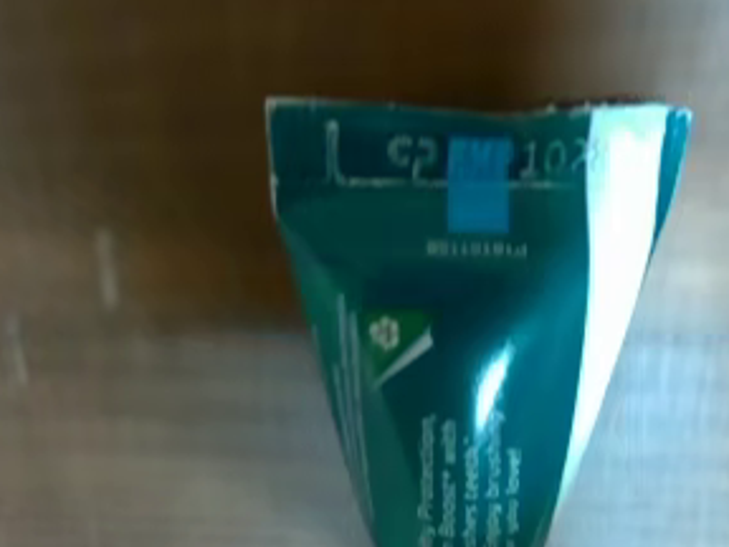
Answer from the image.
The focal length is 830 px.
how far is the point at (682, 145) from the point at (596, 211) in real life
1.2cm.

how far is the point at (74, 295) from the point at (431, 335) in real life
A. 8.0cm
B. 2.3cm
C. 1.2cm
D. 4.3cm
D

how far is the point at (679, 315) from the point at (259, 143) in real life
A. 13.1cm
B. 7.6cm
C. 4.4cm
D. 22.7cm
C

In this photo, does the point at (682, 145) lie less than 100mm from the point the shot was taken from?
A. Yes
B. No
A

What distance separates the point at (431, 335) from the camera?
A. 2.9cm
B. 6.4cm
B

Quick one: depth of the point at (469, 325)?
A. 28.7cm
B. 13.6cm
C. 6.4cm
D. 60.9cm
C

